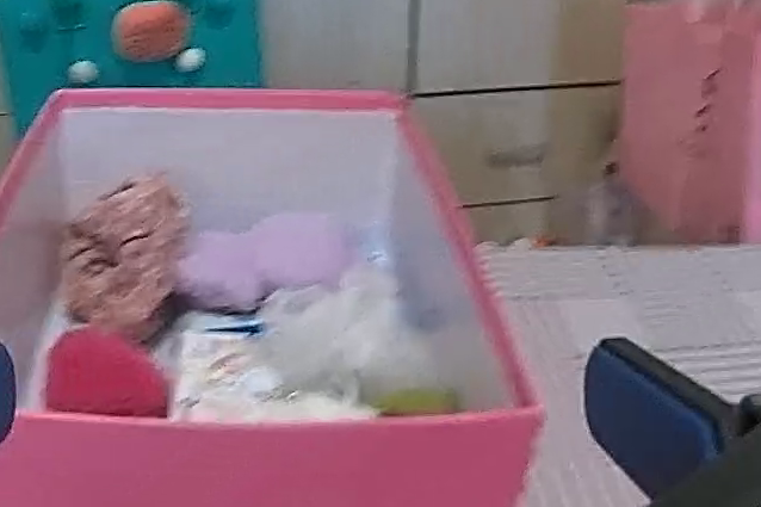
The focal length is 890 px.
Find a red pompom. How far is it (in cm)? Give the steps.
Location: (104, 375)
Edge pixels: (47, 367), (163, 377)
Size in the image = √((163 − 47)² + (377 − 367)²) = 116 px
Physical size ≈ 5.4 cm
Distance = focal length × physical size / size in the image = 890 × 5.4 / 116 = 41.4 cm
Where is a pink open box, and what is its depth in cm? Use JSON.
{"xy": [247, 500], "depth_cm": 26.1}
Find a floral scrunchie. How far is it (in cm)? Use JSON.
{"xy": [122, 255], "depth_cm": 44.7}
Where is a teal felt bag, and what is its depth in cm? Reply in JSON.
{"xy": [152, 35], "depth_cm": 94.8}
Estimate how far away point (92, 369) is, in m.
0.387
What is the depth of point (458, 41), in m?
1.254
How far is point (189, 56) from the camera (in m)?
0.988
